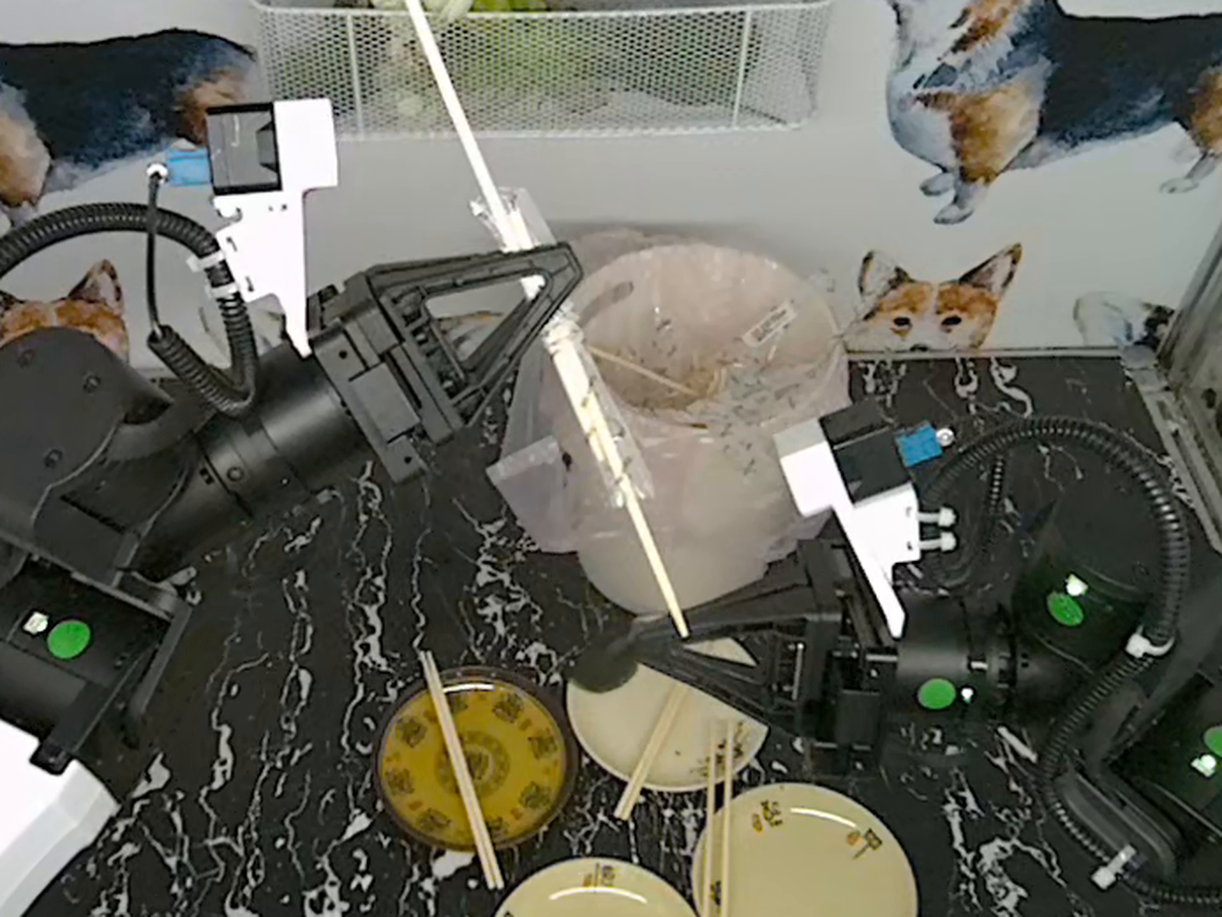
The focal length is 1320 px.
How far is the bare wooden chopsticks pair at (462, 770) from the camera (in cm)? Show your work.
True size ≈ 19.6 cm
Edge pixels: (423, 647), (500, 892)
Size in the image = √((500 − 423)² + (892 − 647)²) = 257 px
Distance from the camera = focal length × true size ÷ size in the image = 1320 × 19.6 ÷ 257 = 100.7 cm
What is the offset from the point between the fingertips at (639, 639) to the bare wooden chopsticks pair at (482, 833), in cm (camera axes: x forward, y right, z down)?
33.7, -7.7, 17.6
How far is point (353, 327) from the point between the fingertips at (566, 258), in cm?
9.7
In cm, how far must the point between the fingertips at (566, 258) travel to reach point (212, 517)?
16.8
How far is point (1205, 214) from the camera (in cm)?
116.5
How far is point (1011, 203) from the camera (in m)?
1.160
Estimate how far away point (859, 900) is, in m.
0.907
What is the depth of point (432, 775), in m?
0.968
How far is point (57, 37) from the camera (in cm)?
102.2
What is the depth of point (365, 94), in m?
0.905
